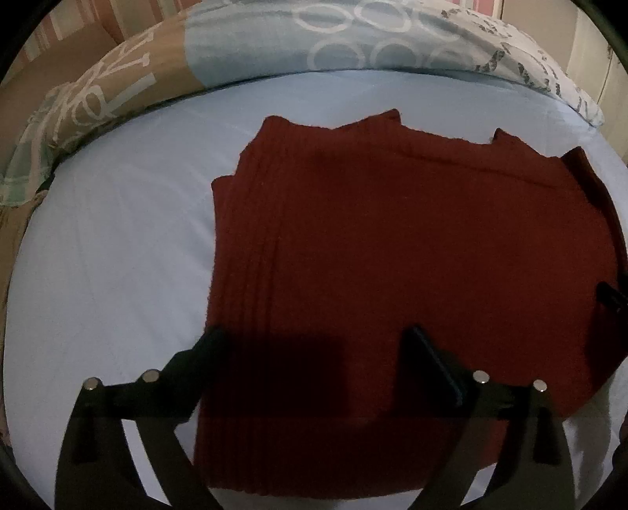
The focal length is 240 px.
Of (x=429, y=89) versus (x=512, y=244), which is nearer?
(x=512, y=244)

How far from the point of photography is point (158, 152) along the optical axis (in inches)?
9.82

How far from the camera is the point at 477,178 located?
14.6 cm

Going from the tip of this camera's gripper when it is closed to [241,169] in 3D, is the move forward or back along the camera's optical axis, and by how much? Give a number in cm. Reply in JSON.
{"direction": "forward", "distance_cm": 2.1}

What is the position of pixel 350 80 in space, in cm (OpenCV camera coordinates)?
(5.3, -26.0, 28.3)

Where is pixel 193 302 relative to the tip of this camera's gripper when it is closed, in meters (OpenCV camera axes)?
(-0.084, -0.003, 0.020)

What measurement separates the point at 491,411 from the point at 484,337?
0.203ft

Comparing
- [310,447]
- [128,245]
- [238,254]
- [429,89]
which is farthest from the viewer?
[429,89]

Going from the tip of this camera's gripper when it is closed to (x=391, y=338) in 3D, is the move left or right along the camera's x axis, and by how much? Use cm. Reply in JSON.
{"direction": "right", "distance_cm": 3.6}

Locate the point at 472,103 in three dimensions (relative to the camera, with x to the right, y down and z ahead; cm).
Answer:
(23.3, -22.8, 24.5)

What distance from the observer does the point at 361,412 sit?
87mm

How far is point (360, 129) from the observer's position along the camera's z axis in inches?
7.09

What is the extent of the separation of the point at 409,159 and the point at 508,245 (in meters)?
0.092

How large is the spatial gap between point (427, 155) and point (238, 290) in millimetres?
157

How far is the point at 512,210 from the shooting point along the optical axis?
0.134 m

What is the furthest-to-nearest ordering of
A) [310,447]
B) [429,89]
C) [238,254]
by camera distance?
1. [429,89]
2. [238,254]
3. [310,447]

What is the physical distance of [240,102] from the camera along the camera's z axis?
27.9cm

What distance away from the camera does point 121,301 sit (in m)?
0.156

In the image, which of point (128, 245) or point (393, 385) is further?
point (128, 245)

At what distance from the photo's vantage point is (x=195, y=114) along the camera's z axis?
0.284 m

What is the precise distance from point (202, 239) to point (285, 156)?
0.089 metres

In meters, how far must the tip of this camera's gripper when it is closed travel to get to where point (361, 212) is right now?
0.066

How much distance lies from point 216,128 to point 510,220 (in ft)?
1.041

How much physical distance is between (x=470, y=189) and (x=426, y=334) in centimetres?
11.3

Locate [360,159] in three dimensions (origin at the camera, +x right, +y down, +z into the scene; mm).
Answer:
(31, -66, 152)

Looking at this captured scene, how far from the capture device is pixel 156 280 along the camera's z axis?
16.3 cm

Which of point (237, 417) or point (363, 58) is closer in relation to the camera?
point (237, 417)
